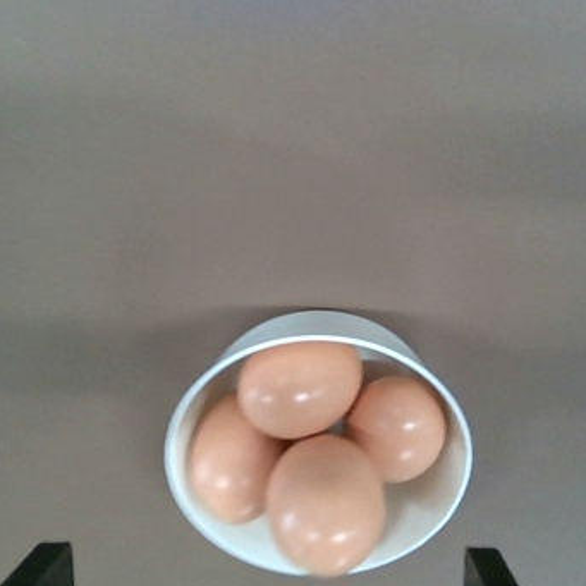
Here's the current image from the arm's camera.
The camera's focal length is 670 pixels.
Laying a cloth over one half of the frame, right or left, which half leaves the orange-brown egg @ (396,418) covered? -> Right
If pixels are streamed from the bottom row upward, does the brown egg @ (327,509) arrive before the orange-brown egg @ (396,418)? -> Yes
